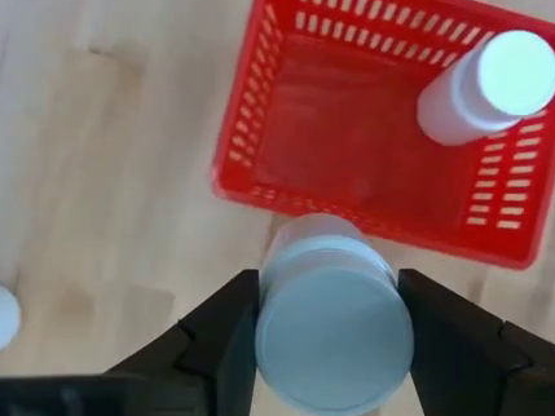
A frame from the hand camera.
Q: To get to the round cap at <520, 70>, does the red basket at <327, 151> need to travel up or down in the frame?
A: up
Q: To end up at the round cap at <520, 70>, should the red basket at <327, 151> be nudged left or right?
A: right
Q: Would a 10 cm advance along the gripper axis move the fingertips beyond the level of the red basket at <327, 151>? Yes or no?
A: no
